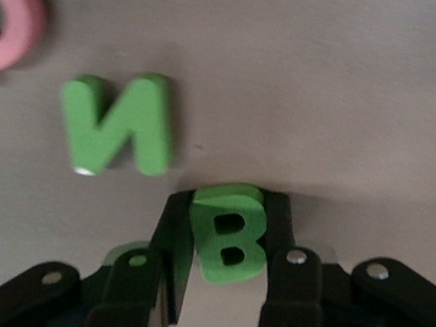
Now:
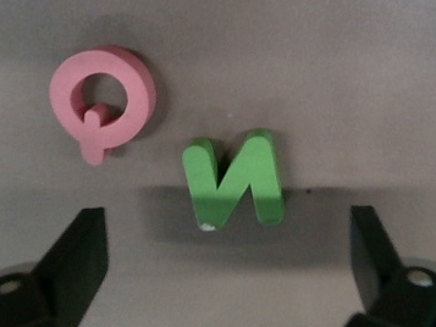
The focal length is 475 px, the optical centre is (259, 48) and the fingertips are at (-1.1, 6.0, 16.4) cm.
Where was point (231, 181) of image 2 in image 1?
[111, 123]
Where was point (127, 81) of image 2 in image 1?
[9, 1]
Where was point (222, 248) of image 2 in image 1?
[99, 201]
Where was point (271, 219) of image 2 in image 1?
[153, 169]
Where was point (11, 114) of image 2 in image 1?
out of view
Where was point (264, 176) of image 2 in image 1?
[148, 122]
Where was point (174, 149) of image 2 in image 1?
[58, 84]
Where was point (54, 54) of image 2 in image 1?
out of view
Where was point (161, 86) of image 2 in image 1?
[52, 13]
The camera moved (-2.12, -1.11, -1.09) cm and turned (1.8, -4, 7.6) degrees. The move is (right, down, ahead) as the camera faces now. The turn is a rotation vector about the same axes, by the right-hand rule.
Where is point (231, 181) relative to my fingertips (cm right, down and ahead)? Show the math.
Same point in image 1: (111, 123)
Lens distortion: small
Corrected for the turn = (111, 123) rotated by (-1.8, 4, -7.6) degrees = (158, 153)
Disparity in x = 158 - 231 = -73 px
Pixels from centre = 158 - 259 = -101 px
Depth = (focal length * move right - pixels from centre * move ahead) / disparity = (475 * (-2.12) - (-101) * (-1.09)) / (-73) = (-1007 - 110.09) / (-73) = -1117.09 / (-73) = 15.3 cm
Right of the camera = (x - centre x) * depth / focal length = (231 - 259) * 15.3 / 475 = -0.9 cm
Down from the camera = (y - centre y) * depth / focal length = (181 - 48) * 15.3 / 475 = 4.3 cm
From the fingertips = (right, down, depth) - fingertips = (-0.9, 4.3, 15.3) - (-1.1, 6.0, 16.4) = (0.2, -1.7, -1.1) cm
Between the fingers? maybe
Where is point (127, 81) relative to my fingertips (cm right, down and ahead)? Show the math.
Same point in image 1: (9, 1)
Lens distortion: small
Corrected for the turn = (9, 1) rotated by (-1.8, 4, -7.6) degrees = (47, 47)
Disparity in x = 47 - 127 = -80 px
Pixels from centre = 47 - 259 = -212 px
Depth = (focal length * move right - pixels from centre * move ahead) / disparity = (475 * (-2.12) - (-212) * (-1.09)) / (-80) = (-1007 - 231.08) / (-80) = -1238.08 / (-80) = 15.5 cm
Right of the camera = (x - centre x) * depth / focal length = (127 - 259) * 15.5 / 475 = -4.3 cm
Down from the camera = (y - centre y) * depth / focal length = (81 - 48) * 15.5 / 475 = 1.1 cm
From the fingertips = (right, down, depth) - fingertips = (-4.3, 1.1, 15.5) - (-1.1, 6.0, 16.4) = (-3.2, -4.9, -0.9) cm
Between the fingers? no
